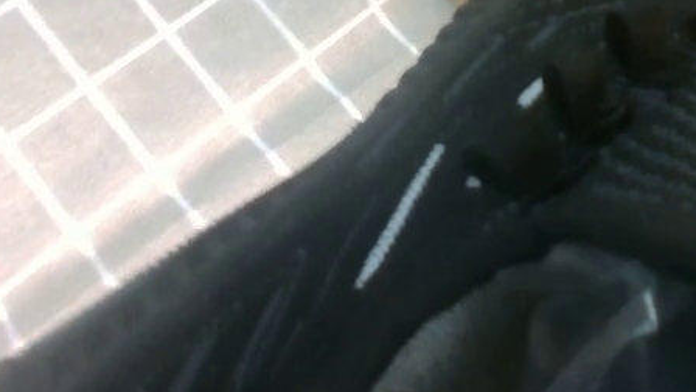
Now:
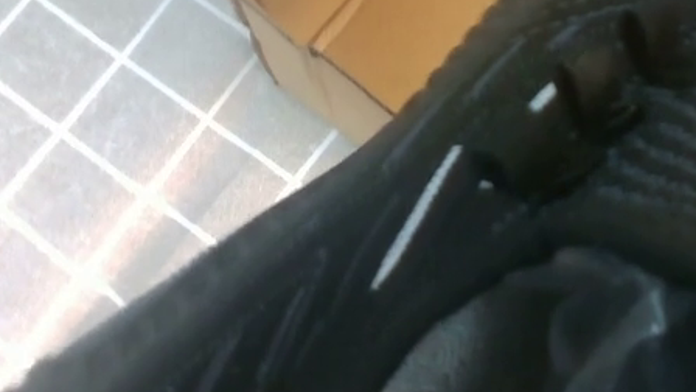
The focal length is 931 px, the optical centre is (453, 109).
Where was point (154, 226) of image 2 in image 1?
[305, 88]
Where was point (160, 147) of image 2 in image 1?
[328, 19]
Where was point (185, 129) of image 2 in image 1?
[355, 9]
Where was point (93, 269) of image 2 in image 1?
[244, 110]
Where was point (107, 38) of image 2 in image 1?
out of view
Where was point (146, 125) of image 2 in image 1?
out of view
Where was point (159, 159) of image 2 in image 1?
[324, 30]
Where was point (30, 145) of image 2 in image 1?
out of view
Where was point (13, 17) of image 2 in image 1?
out of view
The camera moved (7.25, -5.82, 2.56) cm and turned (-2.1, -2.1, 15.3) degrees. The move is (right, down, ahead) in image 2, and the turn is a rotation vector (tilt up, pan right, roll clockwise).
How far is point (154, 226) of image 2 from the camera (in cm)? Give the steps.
Match in image 1: (305, 88)
Lens distortion: small
Corrected for the turn = (305, 88) rotated by (2.1, 2.1, -15.3) degrees = (334, 90)
Parallax in x = 334 - 154 = 180 px
Pixels from centre = 334 - 453 = -119 px
Depth = (focal length * move right - pixels from centre * move ahead) / parallax = (931 * 7.25 - (-119) * 2.56) / 180 = (6749.75 - (-304.64)) / 180 = 7054.39 / 180 = 39.2 cm
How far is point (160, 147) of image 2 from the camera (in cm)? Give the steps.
Match in image 1: (328, 19)
Lens distortion: small
Corrected for the turn = (328, 19) rotated by (2.1, 2.1, -15.3) degrees = (338, 17)
Parallax in x = 338 - 160 = 178 px
Pixels from centre = 338 - 453 = -115 px
Depth = (focal length * move right - pixels from centre * move ahead) / parallax = (931 * 7.25 - (-115) * 2.56) / 178 = (6749.75 - (-294.4)) / 178 = 7044.15 / 178 = 39.6 cm
